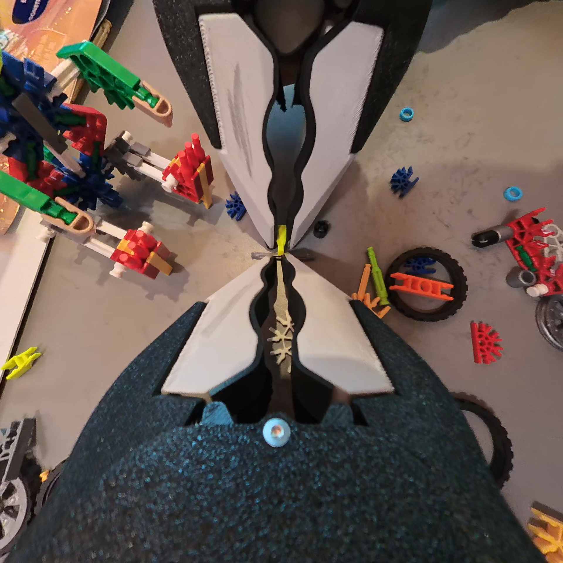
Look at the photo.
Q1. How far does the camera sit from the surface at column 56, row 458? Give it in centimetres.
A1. ~13.4 centimetres

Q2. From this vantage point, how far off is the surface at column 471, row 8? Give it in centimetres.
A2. ~19.3 centimetres

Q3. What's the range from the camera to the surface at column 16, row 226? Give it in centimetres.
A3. ~16.2 centimetres

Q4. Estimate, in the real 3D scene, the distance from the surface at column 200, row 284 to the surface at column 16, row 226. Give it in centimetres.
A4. ~13.6 centimetres

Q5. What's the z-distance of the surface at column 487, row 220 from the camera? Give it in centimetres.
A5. ~15.5 centimetres

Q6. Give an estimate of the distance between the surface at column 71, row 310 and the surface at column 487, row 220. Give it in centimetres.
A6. ~27.7 centimetres

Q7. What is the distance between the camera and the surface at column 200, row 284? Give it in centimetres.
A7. ~15.3 centimetres

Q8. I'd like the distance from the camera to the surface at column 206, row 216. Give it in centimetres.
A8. ~16.4 centimetres

